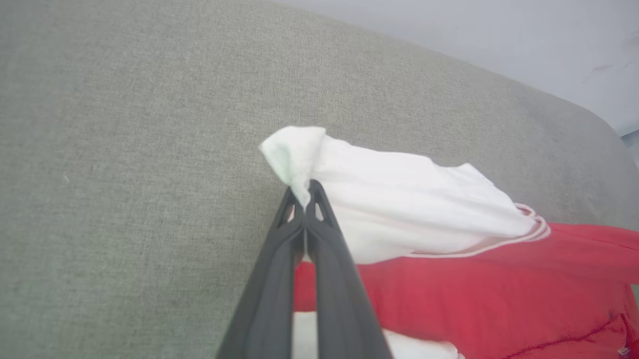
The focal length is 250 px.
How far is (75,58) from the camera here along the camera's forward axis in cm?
19.5

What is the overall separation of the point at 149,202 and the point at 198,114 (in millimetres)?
80

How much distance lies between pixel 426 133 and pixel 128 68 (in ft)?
0.968

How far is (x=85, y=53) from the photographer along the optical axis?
19.9cm

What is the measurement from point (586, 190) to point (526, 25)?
1.261 feet

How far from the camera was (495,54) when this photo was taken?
1.866 ft

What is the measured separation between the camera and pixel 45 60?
187 millimetres

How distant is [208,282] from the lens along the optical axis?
16.4 cm

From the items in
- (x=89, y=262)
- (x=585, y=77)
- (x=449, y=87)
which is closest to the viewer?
(x=89, y=262)

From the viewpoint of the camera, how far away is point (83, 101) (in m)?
0.183

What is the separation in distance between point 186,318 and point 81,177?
118 millimetres

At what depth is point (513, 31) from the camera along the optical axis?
1.693 feet

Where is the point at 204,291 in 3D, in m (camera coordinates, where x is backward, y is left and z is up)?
(-0.161, 0.074, -0.072)

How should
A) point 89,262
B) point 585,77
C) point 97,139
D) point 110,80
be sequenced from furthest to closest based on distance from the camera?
point 585,77
point 110,80
point 97,139
point 89,262

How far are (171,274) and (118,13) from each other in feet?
0.839

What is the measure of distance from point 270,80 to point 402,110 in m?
0.149

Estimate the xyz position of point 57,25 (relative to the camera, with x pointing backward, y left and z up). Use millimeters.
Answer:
(-203, 236, 138)

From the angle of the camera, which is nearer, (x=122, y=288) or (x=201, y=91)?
(x=122, y=288)

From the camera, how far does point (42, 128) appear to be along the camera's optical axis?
6.57 inches

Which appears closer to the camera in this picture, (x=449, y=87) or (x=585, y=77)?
(x=449, y=87)

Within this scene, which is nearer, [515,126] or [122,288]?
[122,288]

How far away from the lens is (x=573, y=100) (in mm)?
705

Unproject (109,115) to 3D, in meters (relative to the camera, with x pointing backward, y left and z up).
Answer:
(-0.184, 0.161, 0.049)
